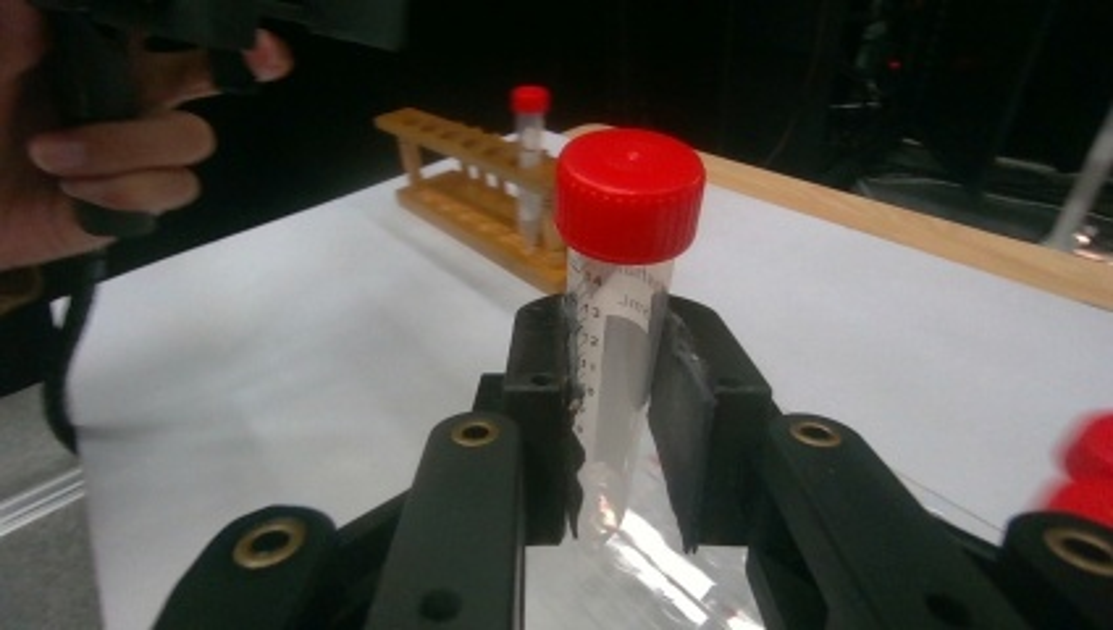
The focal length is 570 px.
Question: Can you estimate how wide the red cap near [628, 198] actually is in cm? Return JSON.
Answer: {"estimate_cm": 1.7}

